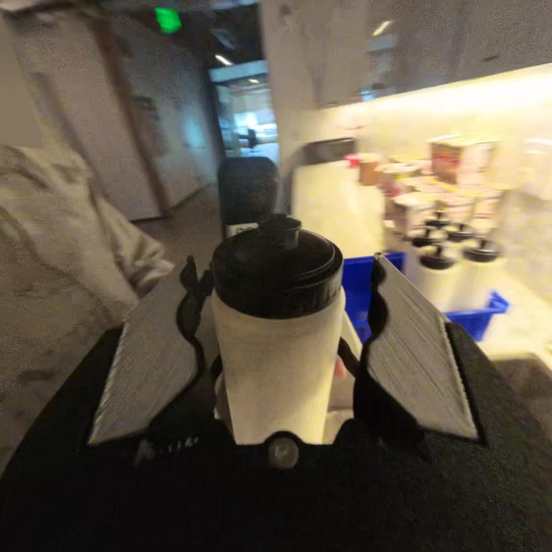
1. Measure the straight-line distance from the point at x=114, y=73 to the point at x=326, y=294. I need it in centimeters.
545.8 cm
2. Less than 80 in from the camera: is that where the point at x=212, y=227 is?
no
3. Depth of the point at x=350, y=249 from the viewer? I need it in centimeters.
100.2 cm
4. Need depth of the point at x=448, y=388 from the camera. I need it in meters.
0.066 m
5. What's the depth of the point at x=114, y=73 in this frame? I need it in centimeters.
405.7 cm
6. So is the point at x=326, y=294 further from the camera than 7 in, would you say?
no
